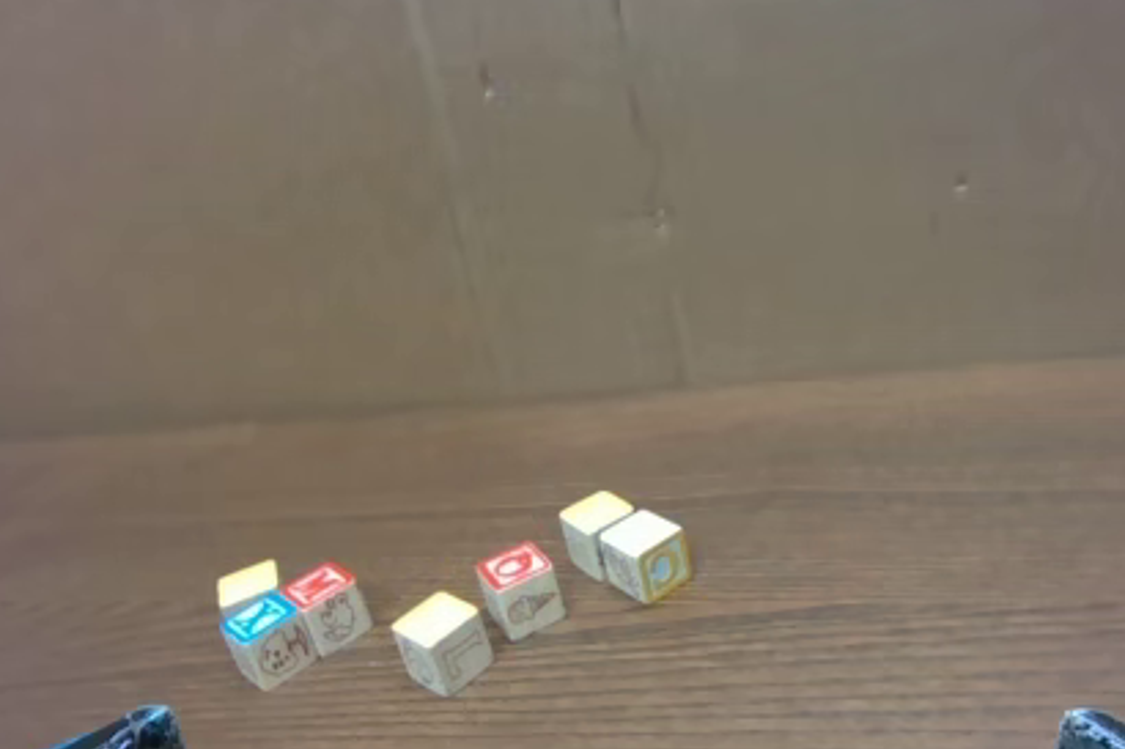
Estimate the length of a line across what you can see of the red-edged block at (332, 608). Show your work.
Physical span ~ 4.2 cm
Edges: (310, 571), (352, 641)
Apparent span = sqrt((352 - 310)**2 + (641 - 571)**2) = 82 px
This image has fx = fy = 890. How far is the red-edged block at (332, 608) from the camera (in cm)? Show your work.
Distance from the camera = focal length * physical span / apparent span = 890 * 4.2 / 82 = 45.6 cm
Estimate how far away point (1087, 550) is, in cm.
39.6
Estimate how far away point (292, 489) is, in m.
0.631
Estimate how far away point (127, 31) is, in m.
0.651
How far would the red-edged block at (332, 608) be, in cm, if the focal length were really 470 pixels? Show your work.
Distance from the camera = focal length * physical span / apparent span = 470 * 4.2 / 82 = 24.1 cm
